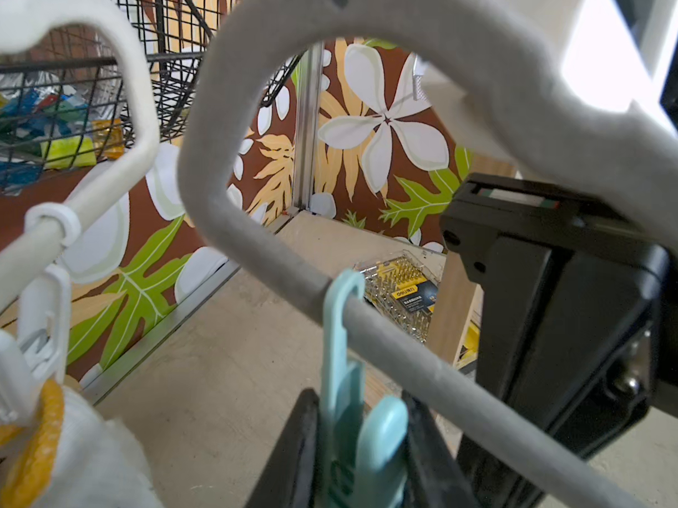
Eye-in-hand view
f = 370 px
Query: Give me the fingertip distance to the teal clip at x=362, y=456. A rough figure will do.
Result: Approx. 2 cm
